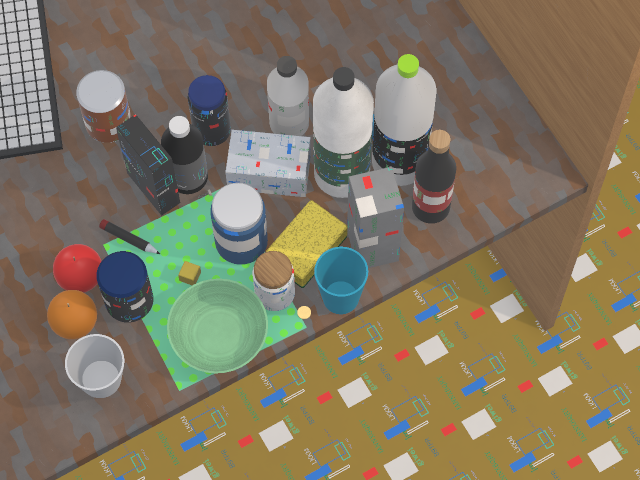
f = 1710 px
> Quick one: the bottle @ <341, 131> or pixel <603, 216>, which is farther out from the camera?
pixel <603, 216>
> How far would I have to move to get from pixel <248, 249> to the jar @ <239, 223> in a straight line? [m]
0.08
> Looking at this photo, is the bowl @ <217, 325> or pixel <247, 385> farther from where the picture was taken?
pixel <247, 385>
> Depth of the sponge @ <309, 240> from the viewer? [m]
2.60
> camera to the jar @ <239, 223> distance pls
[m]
2.50
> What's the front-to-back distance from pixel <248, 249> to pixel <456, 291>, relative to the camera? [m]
0.72
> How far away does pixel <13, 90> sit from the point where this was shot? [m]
2.73
